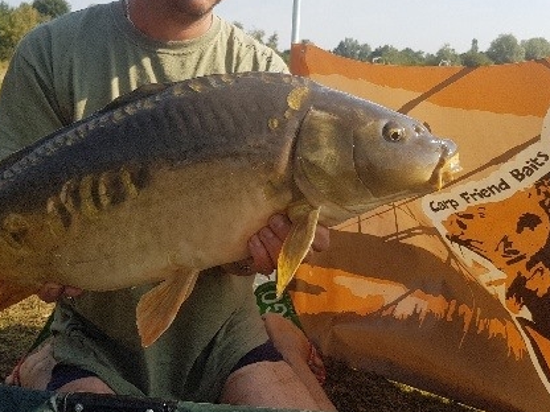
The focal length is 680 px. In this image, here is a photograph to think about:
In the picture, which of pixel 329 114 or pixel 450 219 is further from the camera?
pixel 450 219

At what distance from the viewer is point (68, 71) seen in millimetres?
2248

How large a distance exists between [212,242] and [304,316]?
5.15ft

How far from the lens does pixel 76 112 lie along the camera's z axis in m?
2.26

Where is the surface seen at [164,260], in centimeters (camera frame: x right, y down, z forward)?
(-28, 14, 173)

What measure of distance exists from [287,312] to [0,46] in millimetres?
61540

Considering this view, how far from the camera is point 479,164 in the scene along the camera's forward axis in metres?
2.64

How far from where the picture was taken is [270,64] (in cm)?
254

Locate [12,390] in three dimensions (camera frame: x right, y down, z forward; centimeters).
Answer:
(-65, 46, 166)

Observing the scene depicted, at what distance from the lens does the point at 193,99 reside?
1.70 meters

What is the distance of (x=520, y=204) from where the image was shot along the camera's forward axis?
2.56 m

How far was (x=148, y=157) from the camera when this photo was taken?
66.0 inches

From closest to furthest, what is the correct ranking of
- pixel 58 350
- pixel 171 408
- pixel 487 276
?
pixel 171 408 → pixel 58 350 → pixel 487 276

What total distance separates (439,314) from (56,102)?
1.67 meters

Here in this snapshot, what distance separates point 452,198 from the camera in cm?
271

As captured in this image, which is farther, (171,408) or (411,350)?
(411,350)

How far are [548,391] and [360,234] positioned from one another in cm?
91

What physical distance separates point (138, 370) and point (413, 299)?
117 cm

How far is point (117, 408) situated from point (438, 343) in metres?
1.53

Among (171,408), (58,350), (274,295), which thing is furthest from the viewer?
(274,295)

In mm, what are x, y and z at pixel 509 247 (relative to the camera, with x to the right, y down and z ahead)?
(854, 150, 2584)

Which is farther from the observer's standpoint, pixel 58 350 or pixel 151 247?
pixel 58 350

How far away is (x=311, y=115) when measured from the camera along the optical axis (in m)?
1.65
